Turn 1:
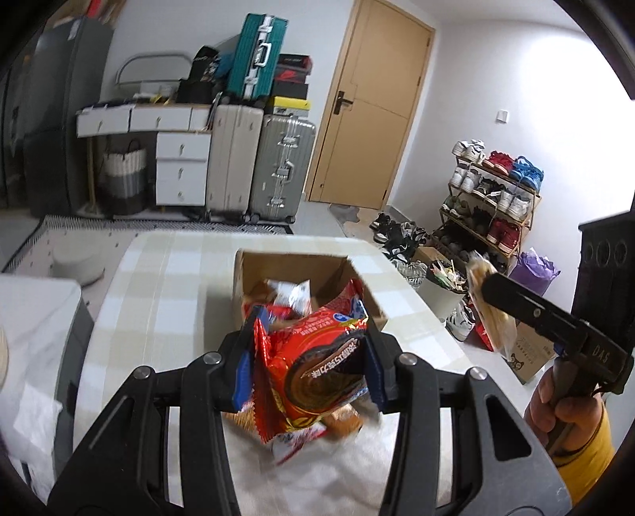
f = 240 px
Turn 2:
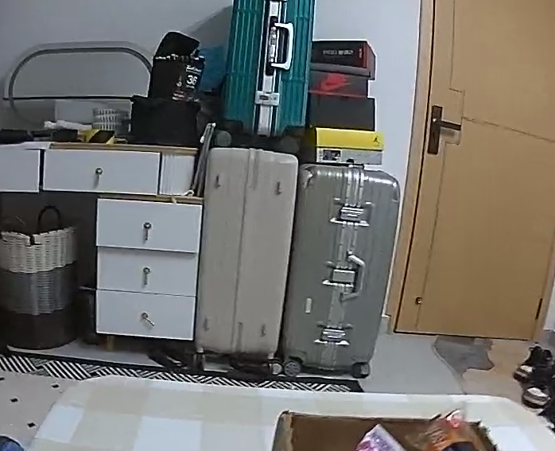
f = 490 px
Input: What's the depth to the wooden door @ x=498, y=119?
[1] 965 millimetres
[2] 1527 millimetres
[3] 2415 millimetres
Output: 3
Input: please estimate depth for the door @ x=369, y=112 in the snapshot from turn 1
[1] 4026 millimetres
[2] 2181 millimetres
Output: 2
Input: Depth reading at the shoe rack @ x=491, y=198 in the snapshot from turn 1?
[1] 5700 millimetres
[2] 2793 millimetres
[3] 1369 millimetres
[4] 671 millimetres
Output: 3
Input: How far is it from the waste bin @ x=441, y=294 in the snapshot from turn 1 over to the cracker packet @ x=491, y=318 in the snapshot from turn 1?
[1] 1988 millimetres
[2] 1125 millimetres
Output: 2
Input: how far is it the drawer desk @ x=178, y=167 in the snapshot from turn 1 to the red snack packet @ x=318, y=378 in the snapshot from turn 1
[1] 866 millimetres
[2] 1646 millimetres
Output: 2
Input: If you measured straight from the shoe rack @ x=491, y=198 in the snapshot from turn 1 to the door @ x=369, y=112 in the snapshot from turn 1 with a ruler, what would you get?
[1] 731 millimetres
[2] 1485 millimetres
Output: 2
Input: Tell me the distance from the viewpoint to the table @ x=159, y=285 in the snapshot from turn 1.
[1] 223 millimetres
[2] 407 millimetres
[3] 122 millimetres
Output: 2
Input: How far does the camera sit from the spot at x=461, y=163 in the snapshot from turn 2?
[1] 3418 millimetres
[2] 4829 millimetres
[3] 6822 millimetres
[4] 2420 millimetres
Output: 4
